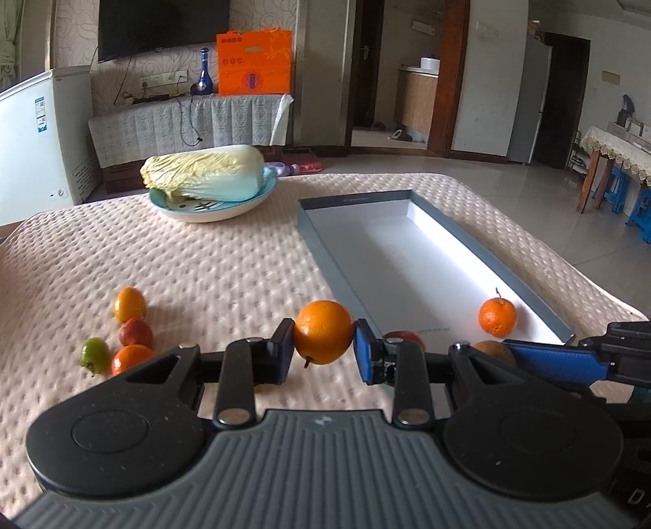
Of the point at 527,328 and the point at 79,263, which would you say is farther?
the point at 79,263

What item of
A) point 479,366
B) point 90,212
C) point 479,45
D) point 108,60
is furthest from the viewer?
point 479,45

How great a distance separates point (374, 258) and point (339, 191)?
0.652 ft

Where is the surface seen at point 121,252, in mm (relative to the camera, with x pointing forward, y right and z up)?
(329, -261, 4)

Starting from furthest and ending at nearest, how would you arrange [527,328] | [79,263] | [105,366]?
[79,263] → [527,328] → [105,366]

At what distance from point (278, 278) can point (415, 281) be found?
145 mm

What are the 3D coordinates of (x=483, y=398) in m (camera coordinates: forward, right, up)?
(0.059, 0.038, -0.034)

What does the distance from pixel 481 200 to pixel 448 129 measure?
2219 mm

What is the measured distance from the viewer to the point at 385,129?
129.31 inches

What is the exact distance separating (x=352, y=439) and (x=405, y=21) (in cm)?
386.5

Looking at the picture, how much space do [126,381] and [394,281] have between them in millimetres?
279

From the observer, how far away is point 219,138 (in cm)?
155.6

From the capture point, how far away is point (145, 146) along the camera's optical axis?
144.5cm

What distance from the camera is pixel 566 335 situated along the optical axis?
0.204 m

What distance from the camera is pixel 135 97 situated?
1559mm

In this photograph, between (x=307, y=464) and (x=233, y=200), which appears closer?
(x=307, y=464)

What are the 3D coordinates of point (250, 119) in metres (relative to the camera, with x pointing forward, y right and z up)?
(1.537, -0.409, 0.754)

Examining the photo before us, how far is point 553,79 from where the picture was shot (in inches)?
91.52

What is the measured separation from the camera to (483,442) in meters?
0.046

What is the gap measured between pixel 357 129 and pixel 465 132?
3.767 ft

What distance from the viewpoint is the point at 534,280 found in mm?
327

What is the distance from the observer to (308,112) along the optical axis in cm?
196.3

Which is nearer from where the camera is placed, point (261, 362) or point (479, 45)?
point (261, 362)
